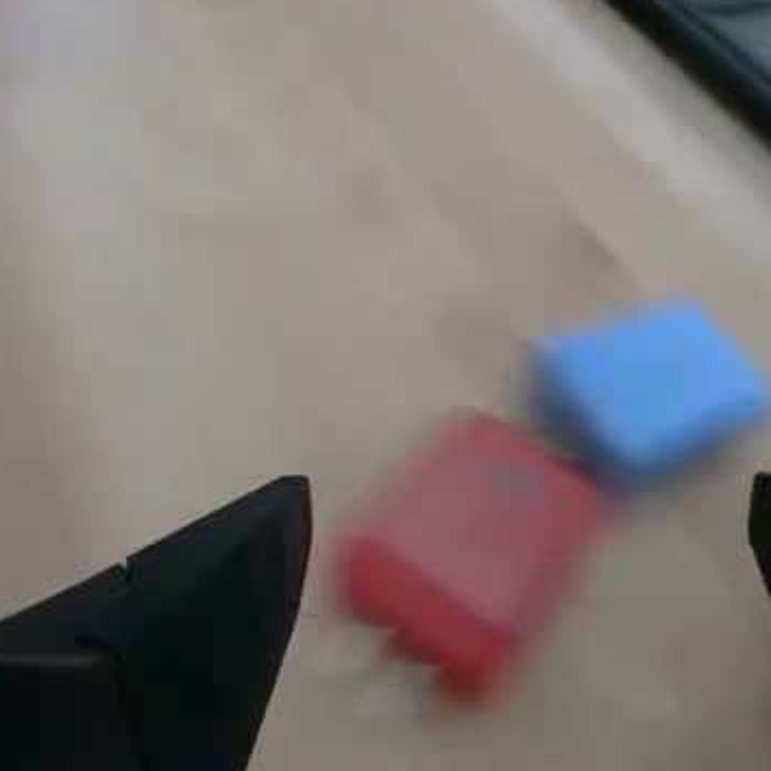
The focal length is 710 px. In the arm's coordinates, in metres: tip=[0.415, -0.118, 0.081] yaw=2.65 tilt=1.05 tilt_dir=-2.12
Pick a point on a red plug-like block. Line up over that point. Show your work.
Red plug-like block: at (469, 543)
Going straight down, the gripper lands at: (487, 624)
Error right in the image ≈ -0.004 m
Error up in the image ≈ 0.018 m
Image right, in the arm's axes = (cos(yaw), sin(yaw)) = (cos(2.65), sin(2.65)) = (-0.882, 0.472)
Image up, in the arm's axes = (-sin(yaw), cos(yaw)) = (-0.472, -0.882)
Move = error right × image right + error up × image up = -0.004 × (-0.882, 0.472) + 0.018 × (-0.472, -0.882) = (-0.005, -0.018) m
Goal = tip + move = (0.415, -0.118) + (-0.005, -0.018) = (0.410, -0.136) m
Distance to move = √((-0.005)² + (-0.018)²) = 0.019 m
Lined up before the move (within 0.02 m)? 0.019 < 0.02, so yes
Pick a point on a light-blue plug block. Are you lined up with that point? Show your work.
Light-blue plug block: at (647, 386)
Going straight down, the gripper lands at: (487, 624)
Error right in the image ≈ 0.045 m
Error up in the image ≈ 0.066 m
Image right, in the arm's axes = (cos(yaw), sin(yaw)) = (cos(2.65), sin(2.65)) = (-0.882, 0.472)
Image up, in the arm's axes = (-sin(yaw), cos(yaw)) = (-0.472, -0.882)
Move = error right × image right + error up × image up = 0.045 × (-0.882, 0.472) + 0.066 × (-0.472, -0.882) = (-0.071, -0.037) m
Goal = tip + move = (0.415, -0.118) + (-0.071, -0.037) = (0.344, -0.155) m
Distance to move = √((-0.071)² + (-0.037)²) = 0.080 m
Lined up (within 0.02 m)? 0.080 ≥ 0.02, so no
